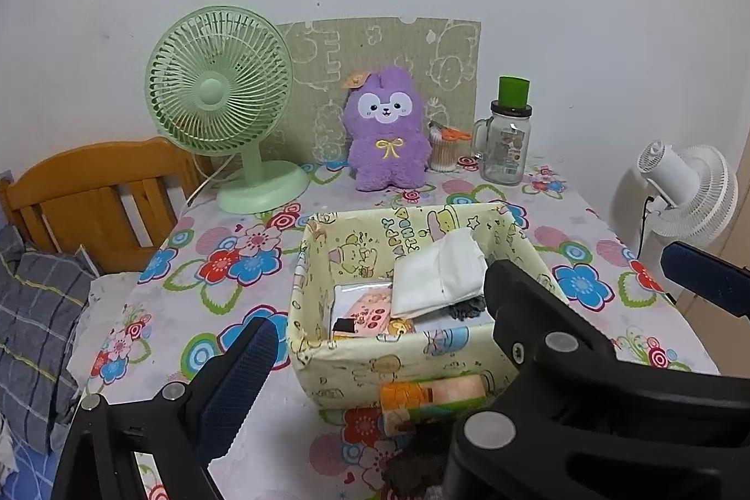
hey which is further back, the green lid or the green desk fan
A: the green desk fan
B: the green lid
=> B: the green lid
If I'm looking through this camera, how far away is the white cloth at column 444, row 274?
A: 127 millimeters
B: 288 millimeters
C: 84 millimeters
D: 191 millimeters
=> B: 288 millimeters
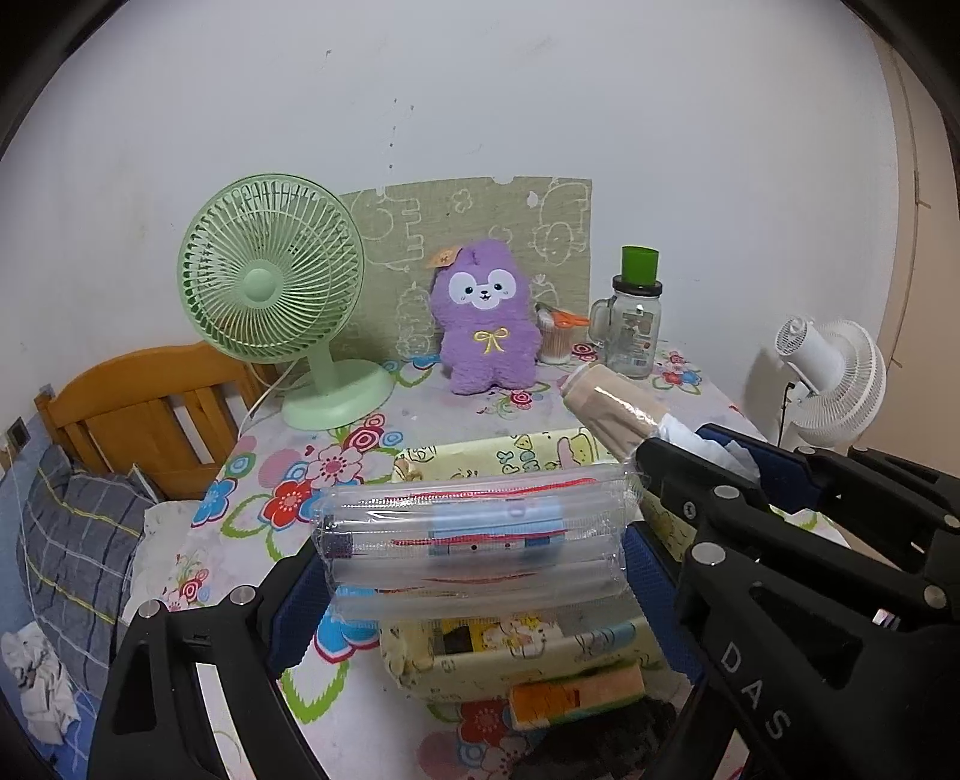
hey which is further back, the flowered cloth or the purple plush
A: the flowered cloth
B: the purple plush
=> B: the purple plush
If I'm looking through this camera, how far away is the yellow cartoon-print fabric box at column 605, row 632?
A: 139 millimeters
B: 208 millimeters
=> A: 139 millimeters
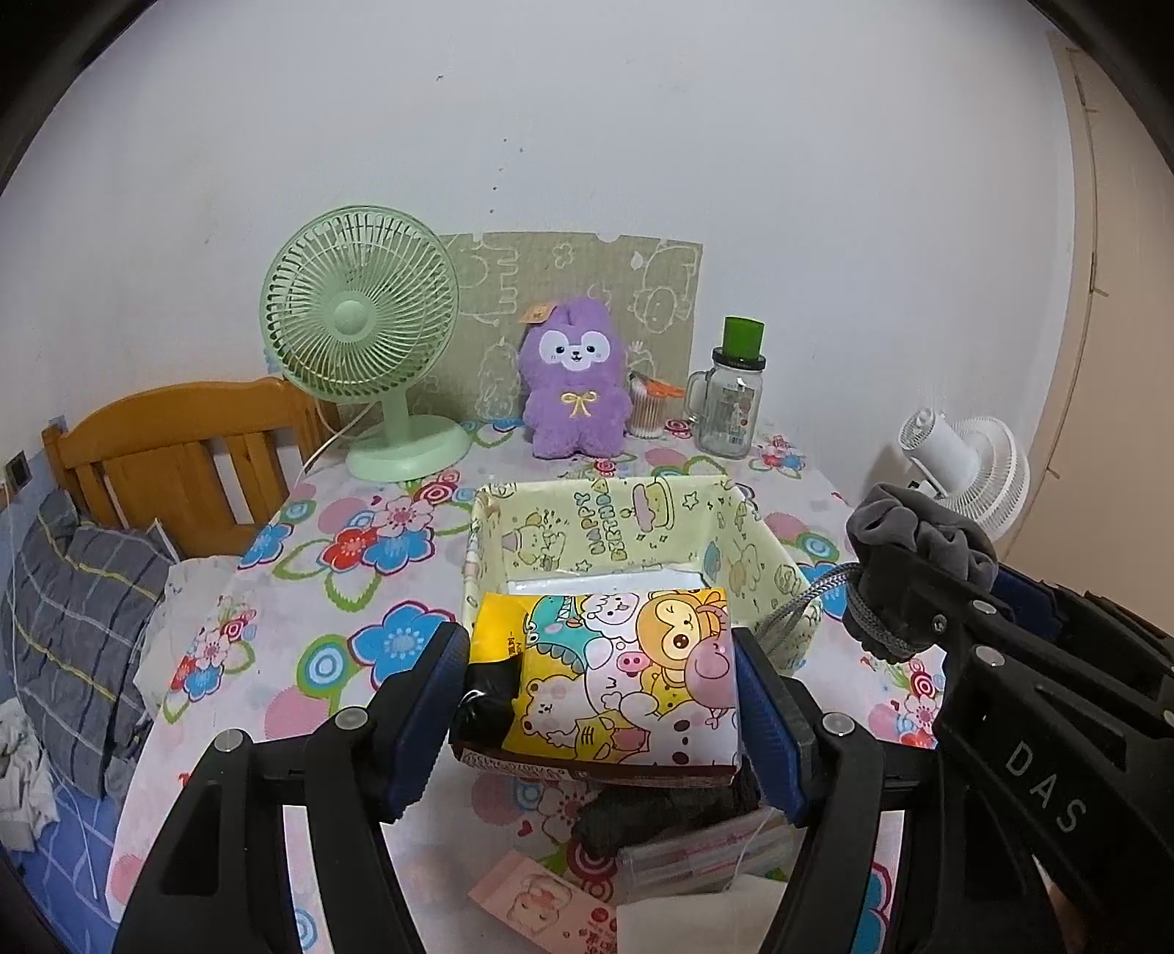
hey which is further back, the green fan or the colourful tissue pack at column 625, row 687
A: the green fan
B: the colourful tissue pack
=> A: the green fan
If I'm looking through this camera, how far away is the purple plush?
A: 546 millimeters
B: 284 millimeters
=> A: 546 millimeters
